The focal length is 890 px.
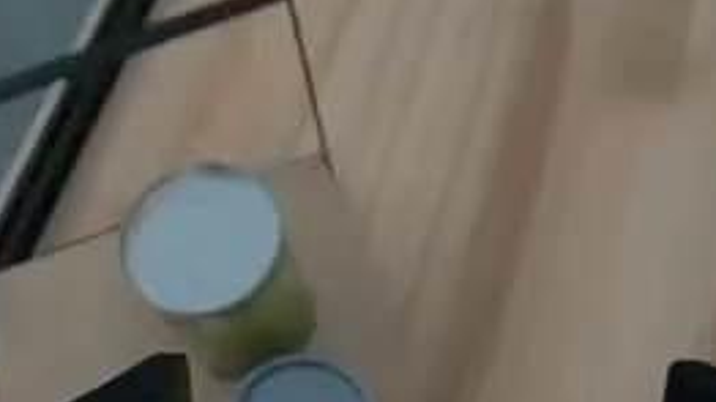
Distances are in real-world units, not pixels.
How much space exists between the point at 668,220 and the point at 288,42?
0.260m

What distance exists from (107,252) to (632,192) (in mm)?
294

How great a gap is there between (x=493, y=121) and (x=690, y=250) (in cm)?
13.6

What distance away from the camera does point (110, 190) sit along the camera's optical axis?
0.542 m

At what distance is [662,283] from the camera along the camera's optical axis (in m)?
0.480

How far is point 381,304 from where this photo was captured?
0.443m

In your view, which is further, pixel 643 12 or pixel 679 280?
pixel 643 12

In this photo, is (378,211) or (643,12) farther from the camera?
(643,12)

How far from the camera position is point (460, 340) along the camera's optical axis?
476mm

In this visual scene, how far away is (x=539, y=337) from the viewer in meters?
0.472

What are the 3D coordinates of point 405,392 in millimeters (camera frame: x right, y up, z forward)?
(23, -92, 421)

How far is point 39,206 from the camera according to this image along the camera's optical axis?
1.737ft

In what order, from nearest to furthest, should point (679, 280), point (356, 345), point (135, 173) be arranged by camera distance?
point (356, 345)
point (679, 280)
point (135, 173)

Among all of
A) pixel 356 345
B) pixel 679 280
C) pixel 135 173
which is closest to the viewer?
pixel 356 345

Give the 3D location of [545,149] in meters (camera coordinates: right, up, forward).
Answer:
(0.111, 0.030, 0.525)

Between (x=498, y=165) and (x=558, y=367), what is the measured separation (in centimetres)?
12.6

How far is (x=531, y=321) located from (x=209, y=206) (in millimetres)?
207

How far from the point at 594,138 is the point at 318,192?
17.1cm

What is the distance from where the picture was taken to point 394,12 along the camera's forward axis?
1.910 ft

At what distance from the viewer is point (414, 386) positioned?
0.422m

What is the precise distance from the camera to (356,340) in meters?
0.436

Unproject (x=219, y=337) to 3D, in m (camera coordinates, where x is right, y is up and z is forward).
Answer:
(-0.057, -0.057, 0.367)
